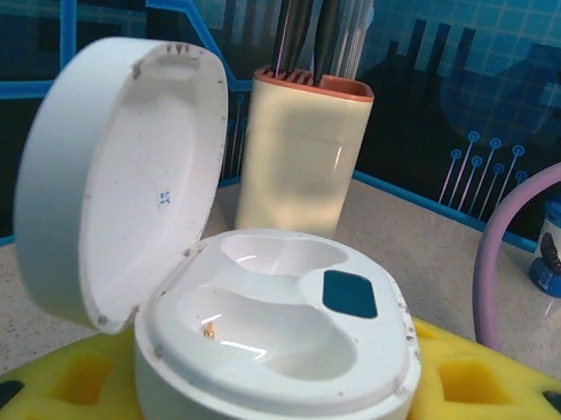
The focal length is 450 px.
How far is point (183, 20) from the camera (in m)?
0.573
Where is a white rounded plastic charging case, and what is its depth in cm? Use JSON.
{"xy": [277, 346], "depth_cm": 5.6}
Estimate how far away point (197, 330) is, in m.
0.056
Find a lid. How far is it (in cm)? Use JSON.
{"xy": [121, 159], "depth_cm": 6.6}
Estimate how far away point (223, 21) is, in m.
0.627
